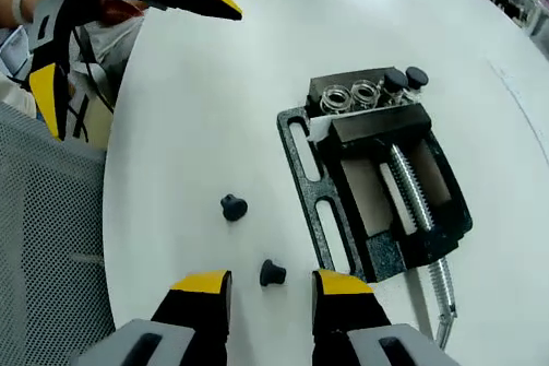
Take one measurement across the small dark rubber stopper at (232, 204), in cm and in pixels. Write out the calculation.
Real span ≈ 1.9 cm
Edge pixels: (228, 194), (239, 218)
Apparent span = √((239 − 228)² + (218 − 194)²) = 26 px
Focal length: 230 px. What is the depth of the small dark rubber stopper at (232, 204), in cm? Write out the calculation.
Depth = focal length × real span ÷ apparent span = 230 × 1.9 ÷ 26 = 16.8 cm
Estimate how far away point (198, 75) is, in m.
0.24
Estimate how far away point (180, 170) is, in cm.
19.0
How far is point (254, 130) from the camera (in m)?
0.20
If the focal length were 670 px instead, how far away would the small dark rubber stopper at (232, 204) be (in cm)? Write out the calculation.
Depth = focal length × real span ÷ apparent span = 670 × 1.9 ÷ 26 = 49.0 cm
